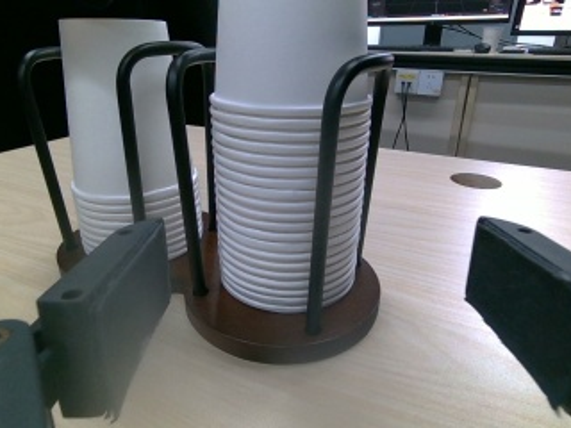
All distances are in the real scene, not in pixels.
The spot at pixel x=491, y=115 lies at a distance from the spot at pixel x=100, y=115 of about 1.512m.
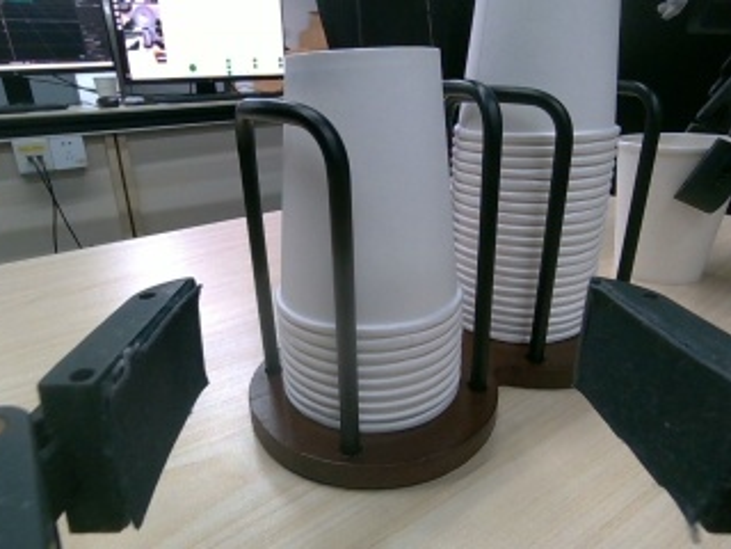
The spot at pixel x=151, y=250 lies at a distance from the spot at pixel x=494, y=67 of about 0.339m.
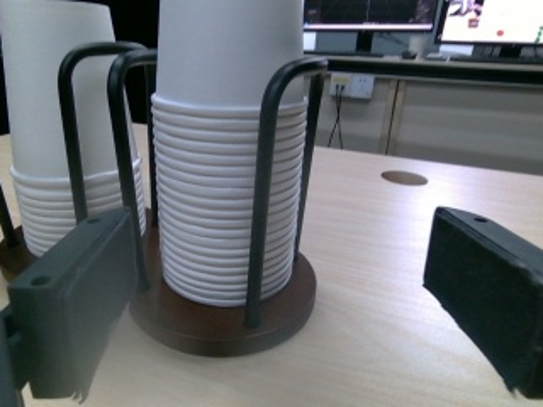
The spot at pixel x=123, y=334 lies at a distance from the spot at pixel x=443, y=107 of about 1.525m.
